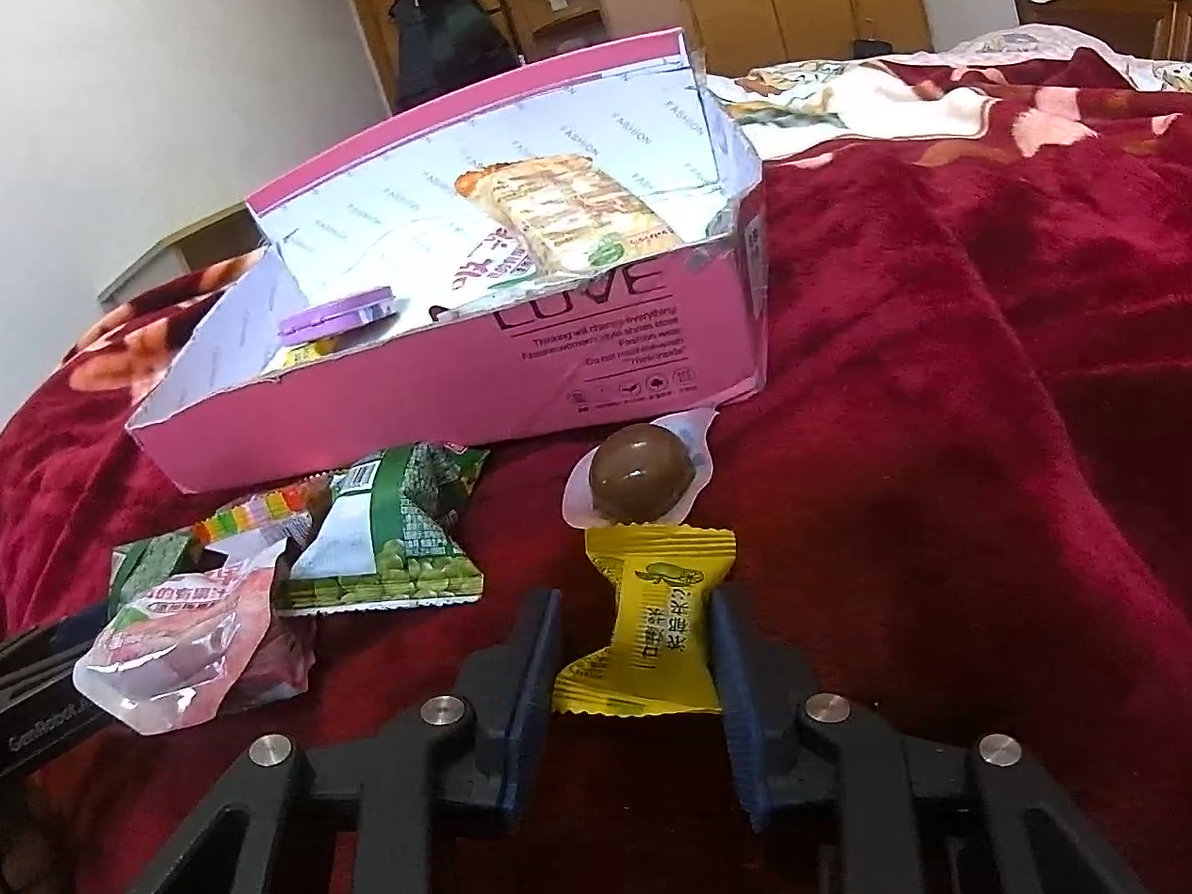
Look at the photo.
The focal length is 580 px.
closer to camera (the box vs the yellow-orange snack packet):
yellow-orange snack packet
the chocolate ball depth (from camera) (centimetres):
14.3
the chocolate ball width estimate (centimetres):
2.5
